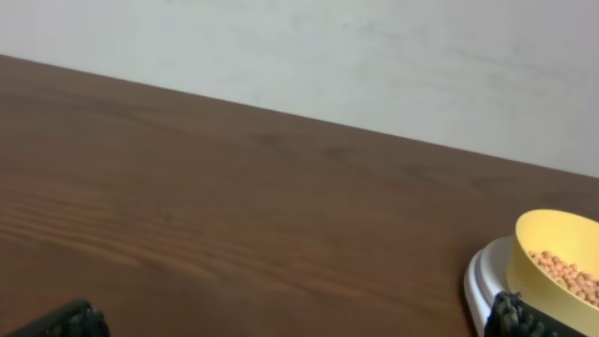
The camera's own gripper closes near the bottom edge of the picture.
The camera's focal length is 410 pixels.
gripper advance to level with the yellow bowl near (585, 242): 21.1 cm.
lateral move to align with the white scale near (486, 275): 15.0 cm to the right.
lateral correction for the yellow bowl: Right.
the white scale depth along approach from the gripper tips: 18.8 cm.
